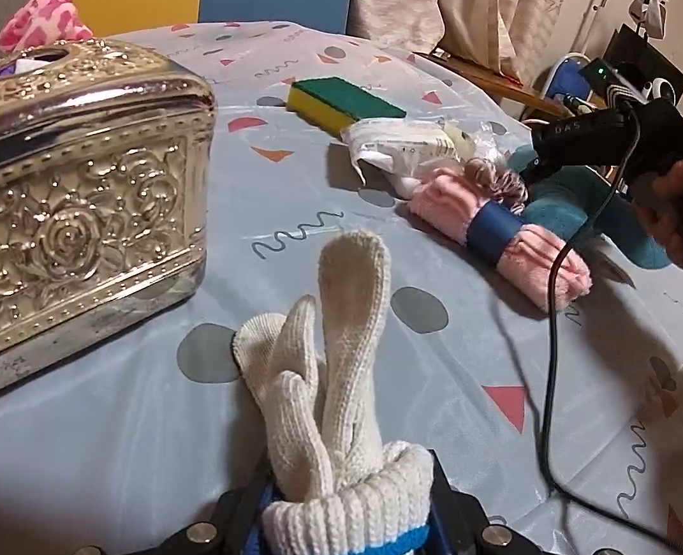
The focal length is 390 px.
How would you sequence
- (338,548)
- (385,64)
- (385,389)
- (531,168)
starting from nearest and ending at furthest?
(338,548), (385,389), (531,168), (385,64)

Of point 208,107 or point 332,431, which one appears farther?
point 208,107

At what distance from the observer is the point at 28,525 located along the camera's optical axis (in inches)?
3.03

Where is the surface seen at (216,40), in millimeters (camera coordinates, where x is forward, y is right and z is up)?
(572, -212, 427)

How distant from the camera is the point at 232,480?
11.1cm

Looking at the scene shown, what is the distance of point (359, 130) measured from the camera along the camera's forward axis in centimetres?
28.4

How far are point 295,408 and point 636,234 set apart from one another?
0.299m

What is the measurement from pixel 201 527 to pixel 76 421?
3.18 inches

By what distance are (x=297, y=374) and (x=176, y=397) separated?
0.055 m

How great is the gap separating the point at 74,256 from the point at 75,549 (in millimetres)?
94

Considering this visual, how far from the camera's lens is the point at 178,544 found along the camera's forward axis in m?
0.060

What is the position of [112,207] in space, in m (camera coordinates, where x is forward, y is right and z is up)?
(0.110, -0.073, 0.026)

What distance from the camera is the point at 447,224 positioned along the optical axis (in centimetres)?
25.0

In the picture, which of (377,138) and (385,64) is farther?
(385,64)

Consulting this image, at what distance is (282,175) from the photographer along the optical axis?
0.898 ft

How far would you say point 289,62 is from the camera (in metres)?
0.482

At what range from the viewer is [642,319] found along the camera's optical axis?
0.825 ft
